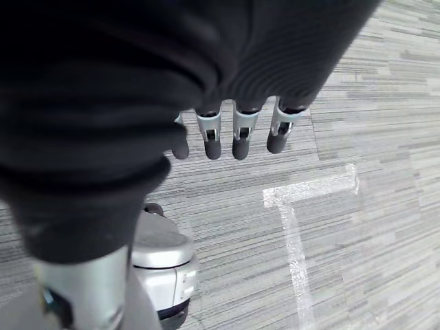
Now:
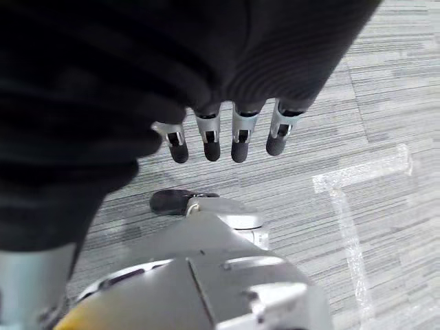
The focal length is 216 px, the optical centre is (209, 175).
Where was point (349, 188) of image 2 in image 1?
[298, 204]
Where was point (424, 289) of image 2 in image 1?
[364, 305]
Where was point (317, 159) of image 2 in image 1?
[269, 173]
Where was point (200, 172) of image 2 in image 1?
hidden
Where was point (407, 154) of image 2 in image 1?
[354, 173]
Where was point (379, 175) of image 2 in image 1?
[327, 192]
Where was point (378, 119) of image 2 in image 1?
[330, 137]
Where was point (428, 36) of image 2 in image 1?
[383, 62]
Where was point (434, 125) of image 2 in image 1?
[381, 147]
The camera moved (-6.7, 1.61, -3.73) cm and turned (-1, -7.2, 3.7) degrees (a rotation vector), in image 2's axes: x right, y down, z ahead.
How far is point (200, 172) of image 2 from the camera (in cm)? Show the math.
Match in image 1: hidden, so can't triangulate
Depth ≈ 57.1 cm
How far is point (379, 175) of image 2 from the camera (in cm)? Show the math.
Match in image 1: (327, 192)
Lens distortion: small
With the camera's turn undone = (327, 192) rotated by (1, 7.2, -3.7) degrees = (366, 180)
Parallax in x = 366 - 379 = -13 px
Pixels from centre = 366 - 209 = 157 px
Depth = (focal length × move right - pixels from centre × move ahead) / parallax = (216 × (-6.7) - 157 × (-3.73)) / (-13) = (-1447.2 - (-585.61)) / (-13) = -861.59 / (-13) = 66.3 cm
